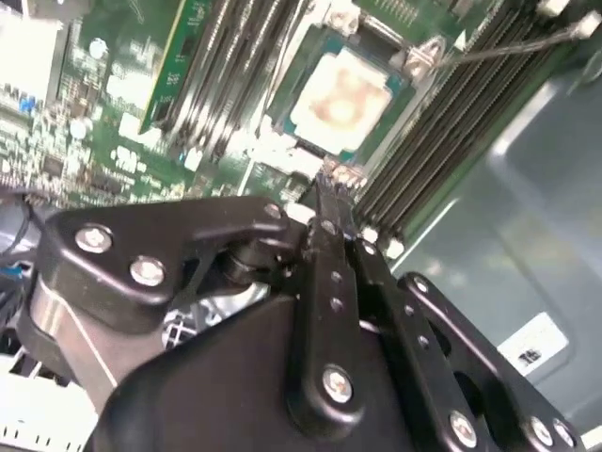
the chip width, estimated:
43 mm.
